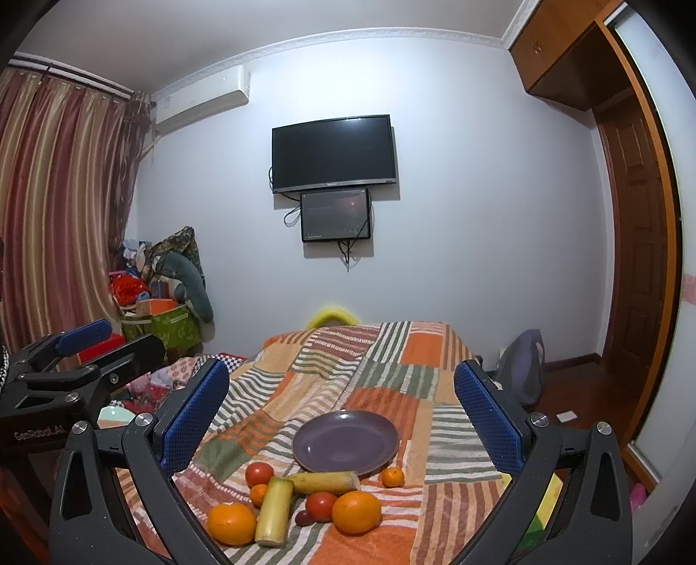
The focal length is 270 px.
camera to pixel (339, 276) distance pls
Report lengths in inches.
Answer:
Roughly 62.4 inches.
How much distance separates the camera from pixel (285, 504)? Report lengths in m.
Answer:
Roughly 0.259 meters.
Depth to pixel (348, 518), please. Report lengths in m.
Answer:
Roughly 0.234 meters.
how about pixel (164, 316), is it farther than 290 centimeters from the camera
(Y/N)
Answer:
N.
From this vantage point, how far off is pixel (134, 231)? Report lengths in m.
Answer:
Roughly 1.754 meters.
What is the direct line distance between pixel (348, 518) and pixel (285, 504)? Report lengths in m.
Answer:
Roughly 0.085 meters.
